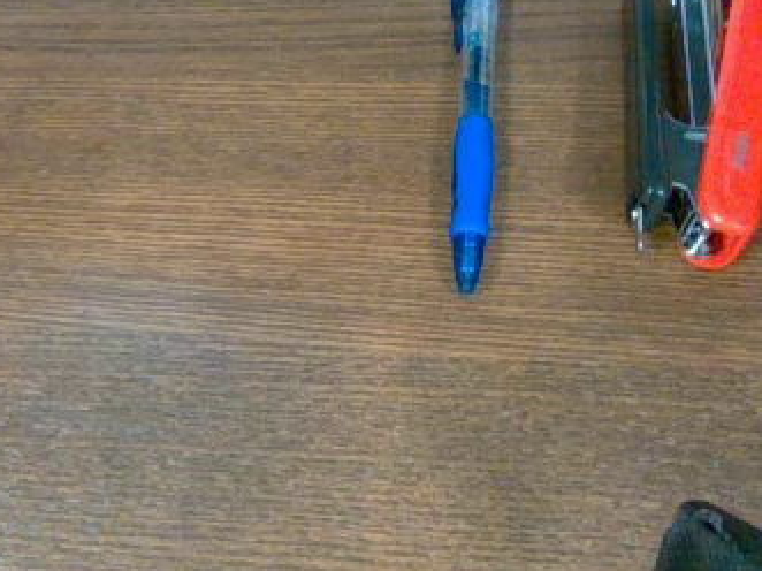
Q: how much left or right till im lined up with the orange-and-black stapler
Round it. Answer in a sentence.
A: Centering the tool tip on the orange-and-black stapler calls for a sideways translation of 11 centimetres right.
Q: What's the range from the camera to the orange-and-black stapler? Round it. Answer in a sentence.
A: Looking through the camera, the orange-and-black stapler is about 21 centimetres away.
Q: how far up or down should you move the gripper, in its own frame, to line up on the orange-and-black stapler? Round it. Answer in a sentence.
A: The vertical component of the orange-and-black stapler's offset from the gripper axis, in the wrist image, is 3 centimetres up.
